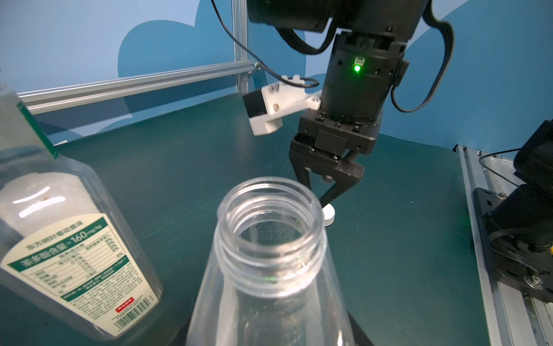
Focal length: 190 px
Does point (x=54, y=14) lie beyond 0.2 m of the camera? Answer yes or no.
Yes
